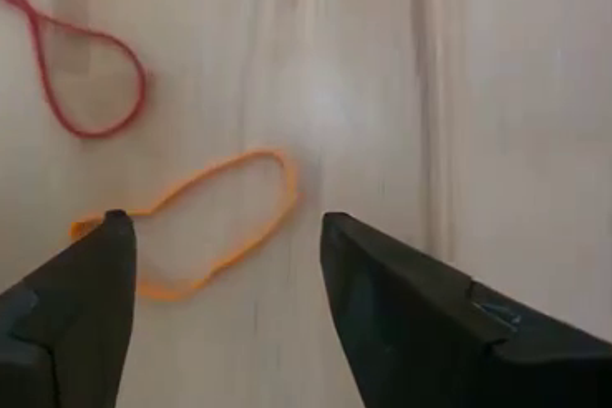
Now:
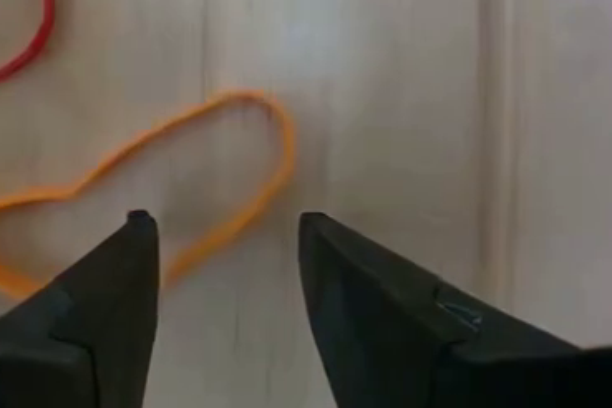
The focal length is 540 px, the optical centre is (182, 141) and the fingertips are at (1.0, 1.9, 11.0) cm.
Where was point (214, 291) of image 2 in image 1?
[238, 289]
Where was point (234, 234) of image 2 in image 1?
[253, 247]
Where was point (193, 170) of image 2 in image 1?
[227, 201]
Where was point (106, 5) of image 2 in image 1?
[178, 93]
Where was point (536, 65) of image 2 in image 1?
[462, 144]
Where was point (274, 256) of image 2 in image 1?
[282, 268]
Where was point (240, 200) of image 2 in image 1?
[259, 223]
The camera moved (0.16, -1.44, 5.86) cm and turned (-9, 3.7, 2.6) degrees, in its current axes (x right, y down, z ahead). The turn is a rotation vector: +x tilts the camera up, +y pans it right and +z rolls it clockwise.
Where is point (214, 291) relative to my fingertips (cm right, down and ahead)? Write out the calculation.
In image 1: (238, 289)
Lens distortion: small
Corrected for the turn = (238, 289) rotated by (9, -3.7, -2.6) degrees = (206, 199)
Disparity in y = 199 − 291 = -92 px
Pixels from centre = 199 − 141 = 58 px
Depth = (focal length × move down − pixels from centre × move ahead) / disparity = (540 × (-1.44) − 58 × 5.86) / (-92) = (-777.6 − 339.88) / (-92) = -1117.48 / (-92) = 12.1 cm
Right of the camera = (x − centre x) × depth / focal length = (214 − 182) × 12.1 / 540 = 0.7 cm
Down from the camera = (y − centre y) × depth / focal length = (291 − 141) × 12.1 / 540 = 3.4 cm
Offset = (right, down, depth) − fingertips = (0.7, 3.4, 12.1) − (1.0, 1.9, 11.0) = (-0.3, 1.5, 1.1) cm
If I closed now, would that point be between the fingertips? no
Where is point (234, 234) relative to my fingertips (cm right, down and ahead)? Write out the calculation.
In image 1: (253, 247)
Lens distortion: small
Corrected for the turn = (253, 247) rotated by (9, -3.7, -2.6) degrees = (219, 158)
Disparity in y = 158 − 234 = -76 px
Pixels from centre = 158 − 141 = 17 px
Depth = (focal length × move down − pixels from centre × move ahead) / disparity = (540 × (-1.44) − 17 × 5.86) / (-76) = (-777.6 − 99.62) / (-76) = -877.22 / (-76) = 11.5 cm
Right of the camera = (x − centre x) × depth / focal length = (234 − 182) × 11.5 / 540 = 1.1 cm
Down from the camera = (y − centre y) × depth / focal length = (234 − 141) × 11.5 / 540 = 2.0 cm
Offset = (right, down, depth) − fingertips = (1.1, 2.0, 11.5) − (1.0, 1.9, 11.0) = (0.1, 0.1, 0.5) cm
If I closed now, would that point be between the fingertips? maybe
